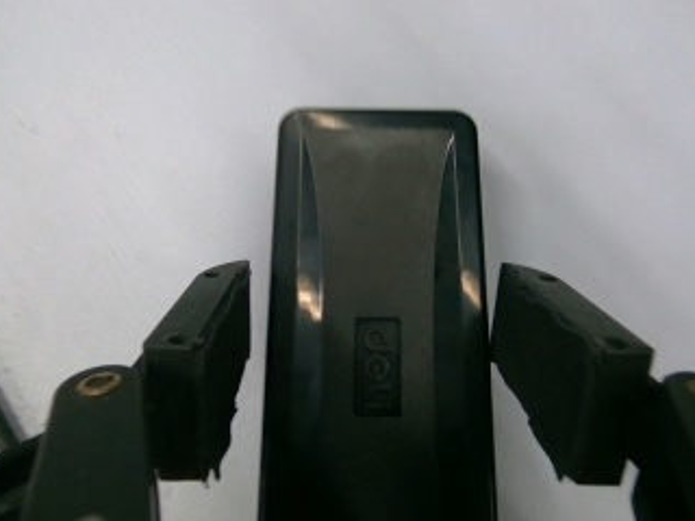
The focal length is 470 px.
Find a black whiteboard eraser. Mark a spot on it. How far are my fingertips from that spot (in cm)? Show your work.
Where the fingertips would meet: at (362, 287), depth ≈ 11.2 cm
Black whiteboard eraser: at (376, 326), depth ≈ 8.9 cm
Ahead = object depth − fingertip depth = 8.9 − 11.2 = -2.3 cm
Right of the fingertips ≈ 0.1 cm
Down from the fingertips ≈ 0.6 cm
Distance = √(ahead² + right² + down²) = √((-2.3)² + 0.1² + 0.6²) = 2.4 cm
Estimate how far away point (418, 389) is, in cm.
8.5
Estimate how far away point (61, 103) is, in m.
0.152
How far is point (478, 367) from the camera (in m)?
0.085
